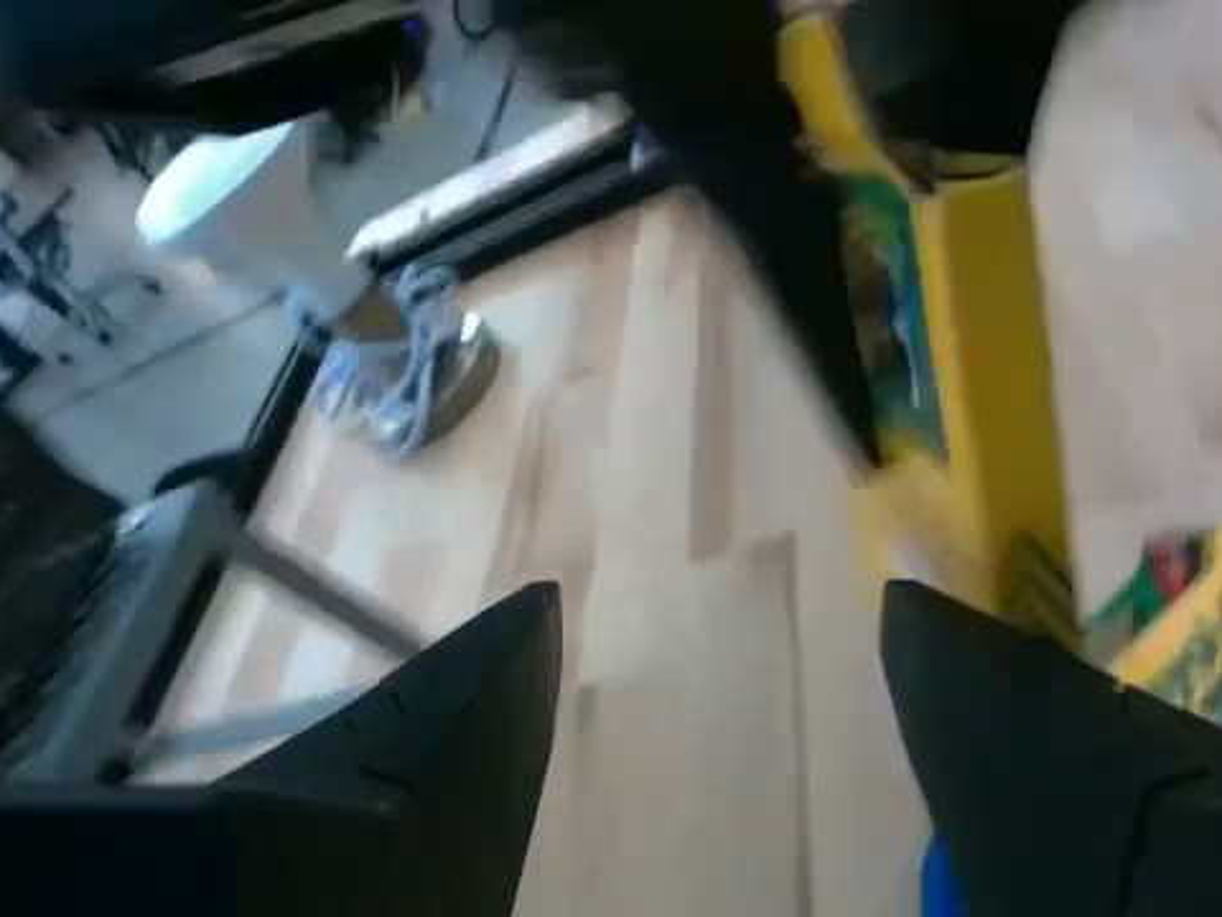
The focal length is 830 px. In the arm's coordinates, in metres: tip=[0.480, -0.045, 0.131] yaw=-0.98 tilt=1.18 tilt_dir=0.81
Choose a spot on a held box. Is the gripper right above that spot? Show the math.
Held box: at (950, 334)
Spot straight below the gripper: (975, 912)
Offset right in the image ≈ 0.037 m, after correcting for the viewing angle (in raw pixels, the point is left of the landing spot)
Offset up in the image ≈ 0.004 m
Image right, in the arm's axes = (cos(yaw), sin(yaw)) = (cos(-0.98), sin(-0.98)) = (0.557, -0.830)
Image up, in the arm's axes = (-sin(yaw), cos(yaw)) = (0.830, 0.557)
Move = offset right × image right + offset up × image up = 0.037 × (0.557, -0.830) + 0.004 × (0.830, 0.557) = (0.024, -0.028) m
Target = tip + move = (0.480, -0.045) + (0.024, -0.028) = (0.504, -0.073) m
Length of the move = √(0.024² + (-0.028)²) = 0.037 m
Lined up (within 0.02 m)? 0.037 ≥ 0.02, so no
